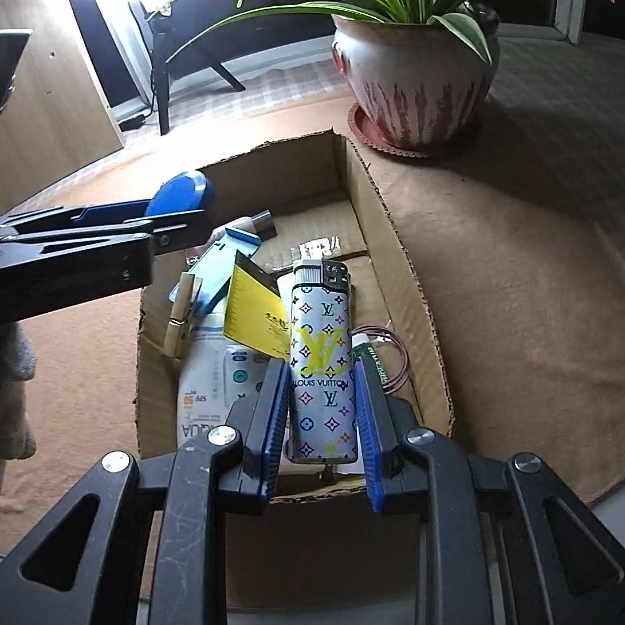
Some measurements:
### If both were the same real size, which would look smaller in the photo: the yellow card at (256,318) or the star-printed lighter?
The yellow card

### If a zoomed-in crop is centered on the yellow card at (256,318) and I want it on the potted plant instead, which way do I slide the crop, right or left?
Right

### Would the yellow card at (256,318) take up more of the picture if it were relocated to the star-printed lighter's position?
Yes

### The yellow card at (256,318) is not as close as the potted plant to which side edge of the photo, right or left?
Right

